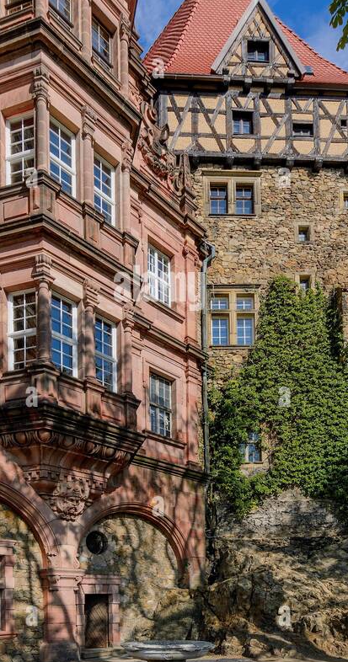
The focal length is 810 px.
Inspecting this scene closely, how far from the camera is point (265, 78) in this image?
26.3m

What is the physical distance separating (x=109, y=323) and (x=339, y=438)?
9.33 metres

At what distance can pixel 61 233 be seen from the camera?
48.4ft

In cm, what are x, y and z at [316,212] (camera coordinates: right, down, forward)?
(458, -382, 2622)

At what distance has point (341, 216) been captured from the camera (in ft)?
86.6

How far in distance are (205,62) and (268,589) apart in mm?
17465

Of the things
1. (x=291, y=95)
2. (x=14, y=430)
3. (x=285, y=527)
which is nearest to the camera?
(x=14, y=430)

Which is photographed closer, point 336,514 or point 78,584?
point 78,584

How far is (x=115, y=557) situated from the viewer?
17.1m

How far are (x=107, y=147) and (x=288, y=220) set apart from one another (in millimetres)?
10110

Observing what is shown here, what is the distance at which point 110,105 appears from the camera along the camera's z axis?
57.3 ft

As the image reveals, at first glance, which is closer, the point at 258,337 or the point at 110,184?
the point at 110,184

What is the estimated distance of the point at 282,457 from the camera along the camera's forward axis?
2319 centimetres

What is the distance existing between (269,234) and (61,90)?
1147 cm

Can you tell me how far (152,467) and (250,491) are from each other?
5194 mm

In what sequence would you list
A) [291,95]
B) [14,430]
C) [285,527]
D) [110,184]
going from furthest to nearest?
[291,95] → [285,527] → [110,184] → [14,430]

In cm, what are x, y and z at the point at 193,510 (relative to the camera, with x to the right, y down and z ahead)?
(48, 451, 2038)

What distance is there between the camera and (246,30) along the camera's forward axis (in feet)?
88.4

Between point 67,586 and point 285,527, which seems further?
point 285,527

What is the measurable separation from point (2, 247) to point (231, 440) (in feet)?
35.7

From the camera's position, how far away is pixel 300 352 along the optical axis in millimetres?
24062

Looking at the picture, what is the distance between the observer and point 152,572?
18.3m

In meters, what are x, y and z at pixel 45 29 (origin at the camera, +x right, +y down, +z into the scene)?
(-2.40, -5.62, 15.02)
